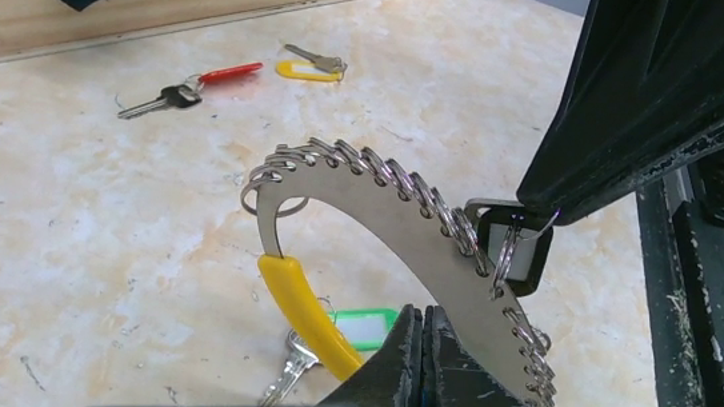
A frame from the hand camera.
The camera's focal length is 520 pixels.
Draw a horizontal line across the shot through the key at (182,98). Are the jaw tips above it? No
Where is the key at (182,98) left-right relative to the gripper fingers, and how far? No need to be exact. Left 0.16 m
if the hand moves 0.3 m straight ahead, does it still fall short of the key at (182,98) No
